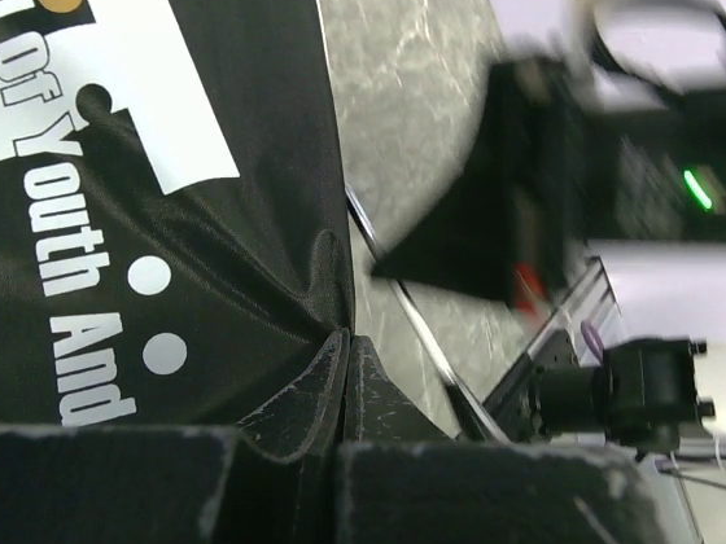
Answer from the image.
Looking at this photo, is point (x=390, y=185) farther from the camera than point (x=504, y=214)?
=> yes
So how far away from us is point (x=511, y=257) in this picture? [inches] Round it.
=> It's 8 inches away.
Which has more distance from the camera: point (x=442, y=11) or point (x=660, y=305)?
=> Point (x=660, y=305) is further.
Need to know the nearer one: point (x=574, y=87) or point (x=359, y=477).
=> Pretty sure it's point (x=359, y=477).
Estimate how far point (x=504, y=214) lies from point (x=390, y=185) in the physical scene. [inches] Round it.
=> I'd say 8 inches.
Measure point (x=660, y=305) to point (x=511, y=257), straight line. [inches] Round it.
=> ~23 inches
